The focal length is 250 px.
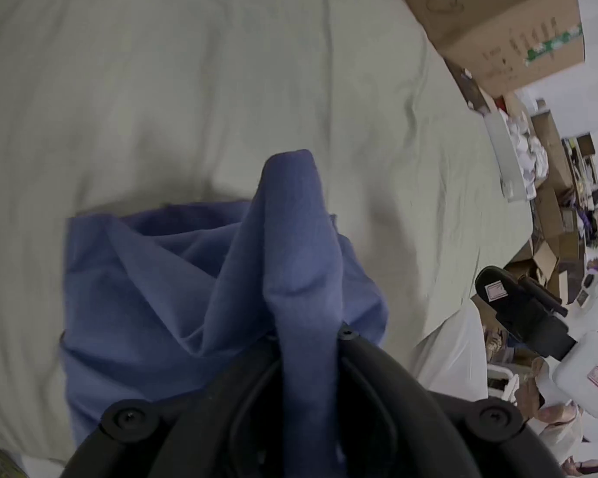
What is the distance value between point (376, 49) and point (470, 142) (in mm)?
297

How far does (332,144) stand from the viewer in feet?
0.759

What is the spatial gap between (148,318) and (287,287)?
0.377 ft

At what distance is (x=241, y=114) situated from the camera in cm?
18.9

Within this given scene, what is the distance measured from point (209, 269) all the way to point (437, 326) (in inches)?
12.17

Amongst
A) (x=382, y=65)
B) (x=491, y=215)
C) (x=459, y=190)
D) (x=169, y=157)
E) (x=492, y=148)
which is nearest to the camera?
(x=169, y=157)

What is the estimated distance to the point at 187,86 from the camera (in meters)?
0.168

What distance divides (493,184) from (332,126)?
0.498 m

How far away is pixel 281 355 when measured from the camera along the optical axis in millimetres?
82

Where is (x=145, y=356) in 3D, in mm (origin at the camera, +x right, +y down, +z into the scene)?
(-100, 78, 130)

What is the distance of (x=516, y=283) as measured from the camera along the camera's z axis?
0.582ft

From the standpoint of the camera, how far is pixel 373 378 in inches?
2.58

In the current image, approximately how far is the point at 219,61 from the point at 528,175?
82.3cm

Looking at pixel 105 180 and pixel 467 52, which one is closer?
pixel 105 180

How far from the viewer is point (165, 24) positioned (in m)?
0.156

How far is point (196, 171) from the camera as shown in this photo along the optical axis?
170mm

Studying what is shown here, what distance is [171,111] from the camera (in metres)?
0.162

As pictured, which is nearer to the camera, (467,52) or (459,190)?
(459,190)

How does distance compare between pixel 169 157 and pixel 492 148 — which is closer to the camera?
pixel 169 157

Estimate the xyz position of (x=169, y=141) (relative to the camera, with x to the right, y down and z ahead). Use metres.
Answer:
(-0.099, -0.071, 0.160)

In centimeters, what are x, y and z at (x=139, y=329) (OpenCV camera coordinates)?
(-10.3, 6.0, 13.2)

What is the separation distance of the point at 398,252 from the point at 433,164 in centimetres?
16.8

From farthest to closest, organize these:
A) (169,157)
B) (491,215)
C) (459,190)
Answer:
1. (491,215)
2. (459,190)
3. (169,157)
